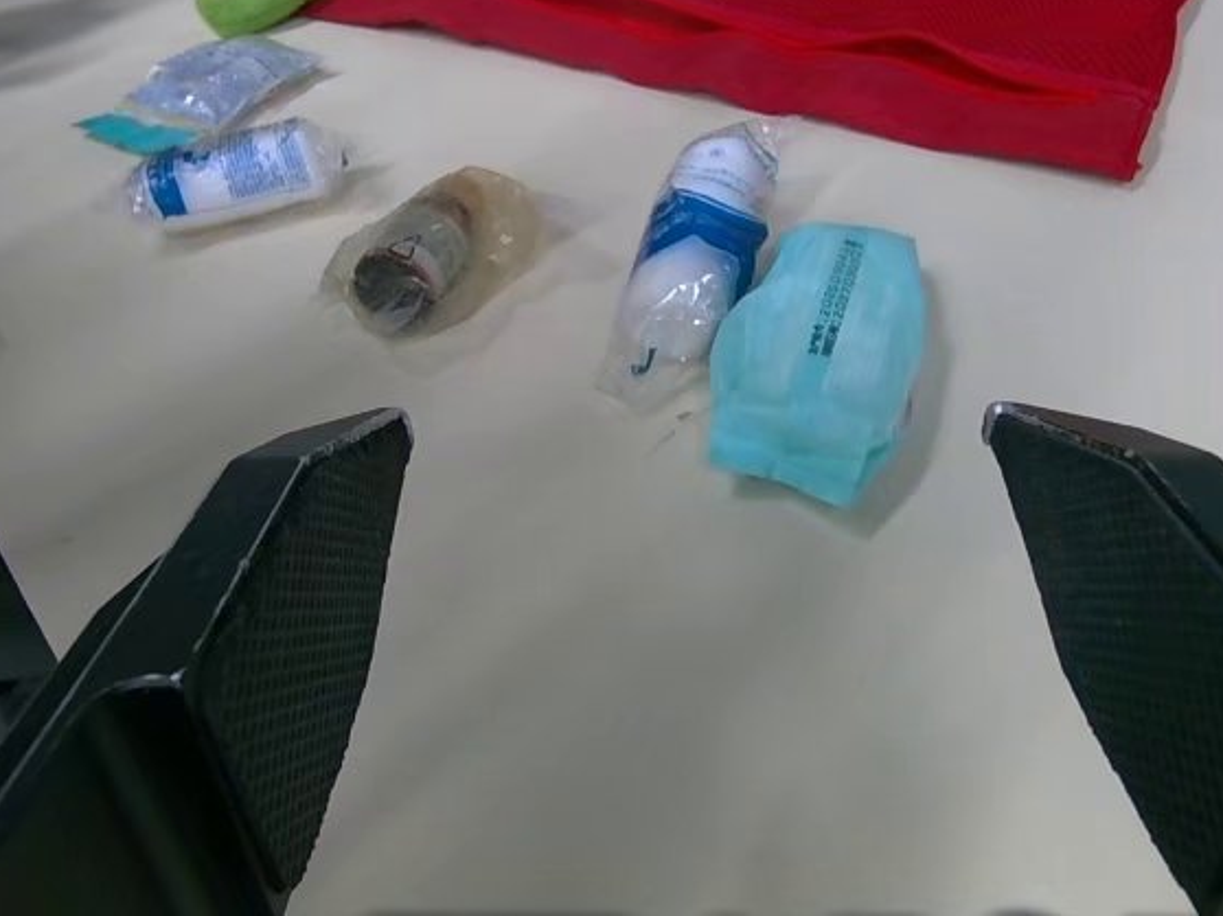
<question>A rangefinder aimed at the teal packet located at (816, 356) accidentally measured the red pouch instead. Is the resulting reading for the teal packet located at (816, 356) too high or too low?</question>
<answer>too high</answer>
<question>To focus on the teal packet located at (816, 356) instead of the red pouch, should a photographer set the lens farther or nearer?</question>
<answer>nearer</answer>
